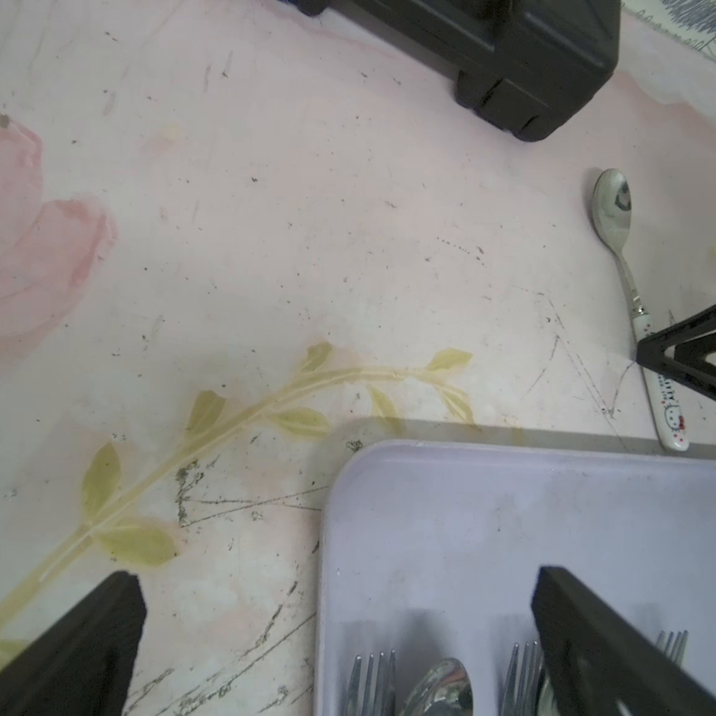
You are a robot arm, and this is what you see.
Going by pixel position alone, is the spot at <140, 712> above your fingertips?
no
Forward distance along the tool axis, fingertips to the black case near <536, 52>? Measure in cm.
20.9 centimeters
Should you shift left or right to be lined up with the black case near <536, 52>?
right
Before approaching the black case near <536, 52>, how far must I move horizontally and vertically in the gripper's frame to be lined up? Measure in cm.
right by 10.7 centimeters / up by 12.7 centimeters
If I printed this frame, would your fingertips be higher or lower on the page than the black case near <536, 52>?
lower
